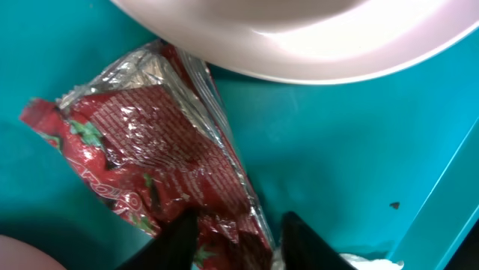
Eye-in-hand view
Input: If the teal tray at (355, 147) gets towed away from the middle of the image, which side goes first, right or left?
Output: Right
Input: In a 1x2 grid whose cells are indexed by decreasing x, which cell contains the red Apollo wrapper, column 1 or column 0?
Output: Column 1
